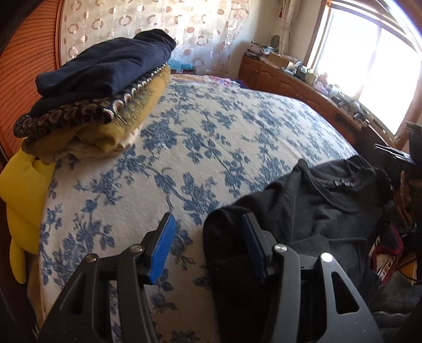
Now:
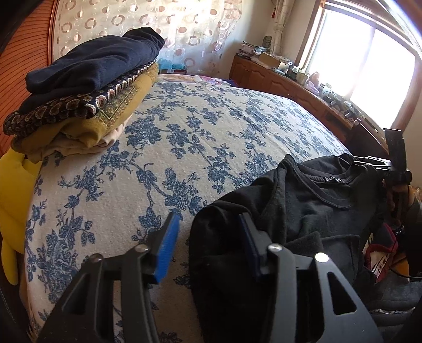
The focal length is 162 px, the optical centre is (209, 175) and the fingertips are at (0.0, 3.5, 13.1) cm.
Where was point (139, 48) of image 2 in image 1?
[152, 52]
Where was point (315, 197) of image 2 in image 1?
[326, 201]
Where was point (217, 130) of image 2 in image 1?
[231, 135]
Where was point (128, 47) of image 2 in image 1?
[142, 51]
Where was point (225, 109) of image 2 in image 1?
[238, 113]
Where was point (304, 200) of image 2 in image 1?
[315, 204]
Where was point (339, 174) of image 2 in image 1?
[348, 177]
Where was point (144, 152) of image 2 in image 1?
[161, 157]
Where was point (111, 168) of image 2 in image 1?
[129, 173]
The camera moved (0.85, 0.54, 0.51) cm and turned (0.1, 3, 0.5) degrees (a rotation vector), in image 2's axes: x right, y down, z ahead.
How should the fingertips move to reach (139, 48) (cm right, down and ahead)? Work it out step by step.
In image 1: (152, 52)
Lens distortion: too large to triangulate
Depth ≈ 15.9 cm
Right of the camera ≈ -9.9 cm
Down from the camera ≈ -17.7 cm
Offset = (right, down, depth) − fingertips = (-9.9, -17.7, 15.9) − (0.0, 3.5, 13.1) = (-9.9, -21.2, 2.8) cm
Would the fingertips close on that exact spot? no
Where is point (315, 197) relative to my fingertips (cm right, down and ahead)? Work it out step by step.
In image 1: (326, 201)
Lens distortion: too large to triangulate
Depth ≈ 16.6 cm
Right of the camera ≈ 12.9 cm
Down from the camera ≈ 2.6 cm
Offset = (right, down, depth) − fingertips = (12.9, 2.6, 16.6) − (0.0, 3.5, 13.1) = (12.9, -0.9, 3.5) cm
Would the fingertips close on that exact spot? no
